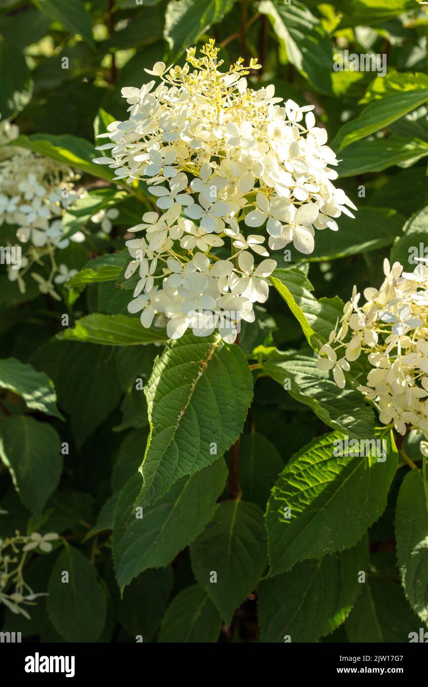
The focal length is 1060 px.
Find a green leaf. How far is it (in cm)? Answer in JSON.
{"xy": [192, 408], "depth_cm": 63.4}
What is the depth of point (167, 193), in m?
0.601
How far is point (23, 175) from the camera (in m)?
0.930
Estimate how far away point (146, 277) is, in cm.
61.3
